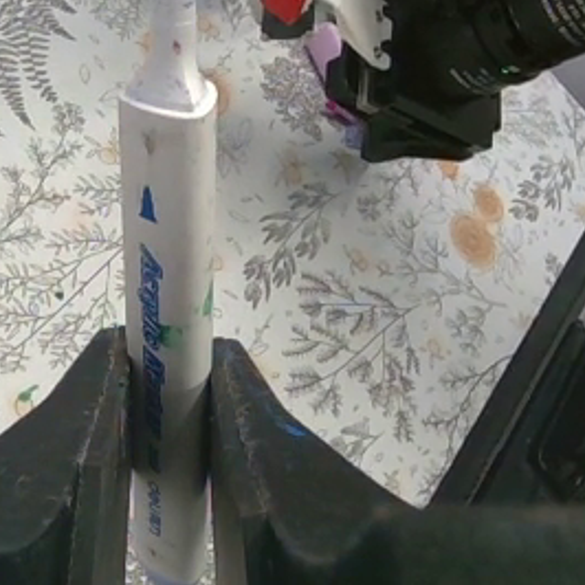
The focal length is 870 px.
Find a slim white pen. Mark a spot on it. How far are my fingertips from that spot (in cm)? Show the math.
Where the fingertips would meet: pixel (170, 354), depth ~ 14.9 cm
Slim white pen: pixel (168, 100), depth ~ 10.5 cm
Forward = object depth - fingertip depth = 10.5 - 14.9 = -4.4 cm
Right of the fingertips ~ 0.0 cm
Down from the fingertips ~ -3.6 cm
Total distance = sqrt(forward**2 + right**2 + down**2) = sqrt((-4.4)**2 + 0.0**2 + (-3.6)**2) = 5.7 cm
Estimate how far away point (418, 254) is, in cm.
52.6
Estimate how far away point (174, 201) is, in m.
0.109
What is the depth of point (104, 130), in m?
0.445
